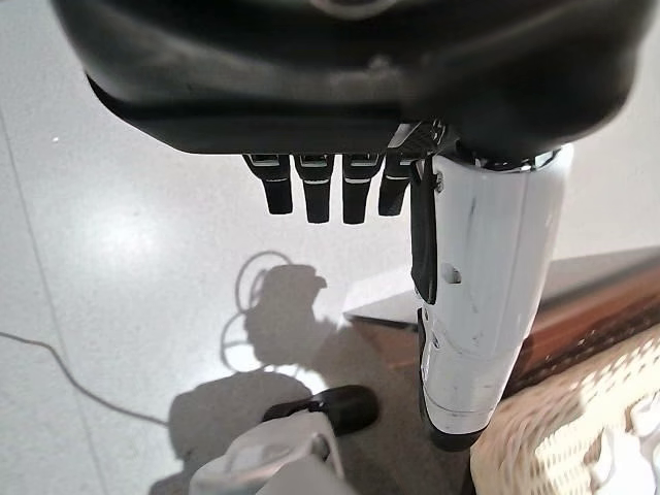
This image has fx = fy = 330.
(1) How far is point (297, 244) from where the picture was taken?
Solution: From where the picture was taken, point (297, 244) is about 56.9 centimetres away.
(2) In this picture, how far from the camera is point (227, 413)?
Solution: From where the picture was taken, point (227, 413) is about 51.1 centimetres away.
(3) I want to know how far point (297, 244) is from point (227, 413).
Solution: Point (227, 413) lies at a distance from point (297, 244) of about 27.9 centimetres.
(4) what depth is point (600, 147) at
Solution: The camera sees point (600, 147) at a depth of 63.6 centimetres.
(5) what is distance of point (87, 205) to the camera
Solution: Point (87, 205) lies at roughly 54.4 centimetres from the camera.
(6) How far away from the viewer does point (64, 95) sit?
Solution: The distance between the lens and point (64, 95) is 57.6 centimetres.
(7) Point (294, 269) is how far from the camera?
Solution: The estimated depth of point (294, 269) from the camera is 56.3 centimetres.
